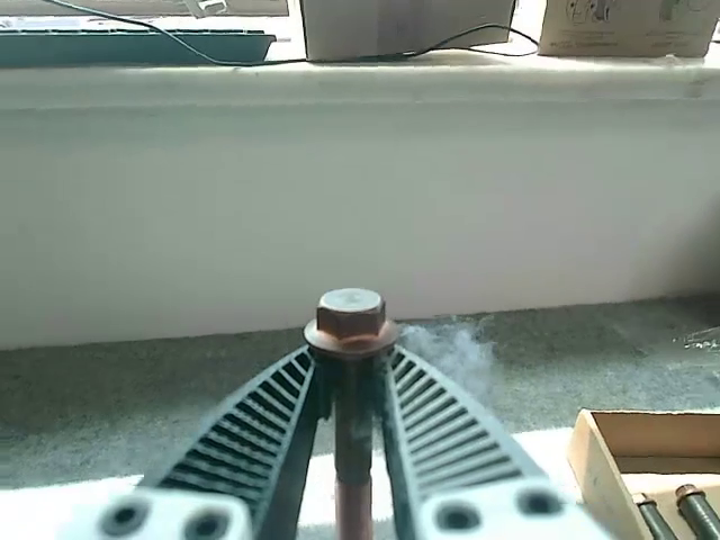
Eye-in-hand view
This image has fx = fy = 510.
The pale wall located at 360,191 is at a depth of 0.49 m.
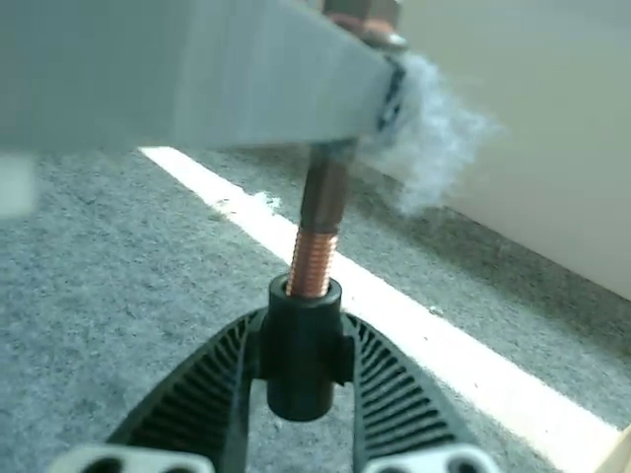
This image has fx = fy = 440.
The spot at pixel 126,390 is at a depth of 0.23 m.
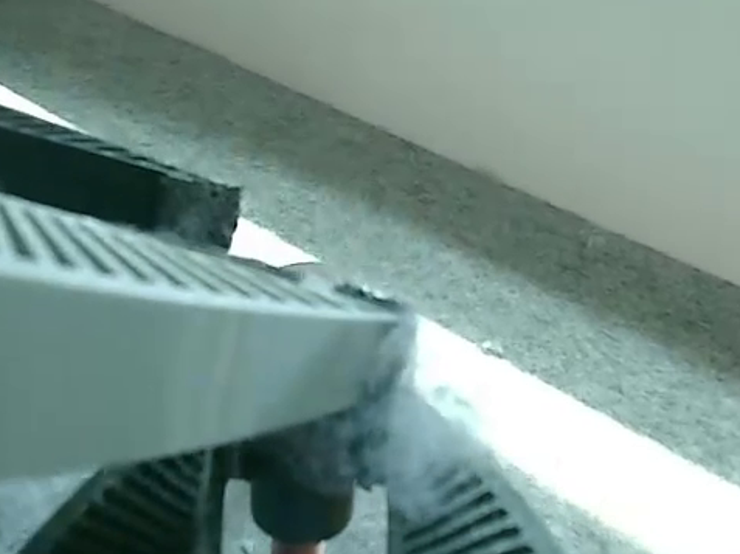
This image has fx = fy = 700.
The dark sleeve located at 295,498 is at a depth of 0.11 m.
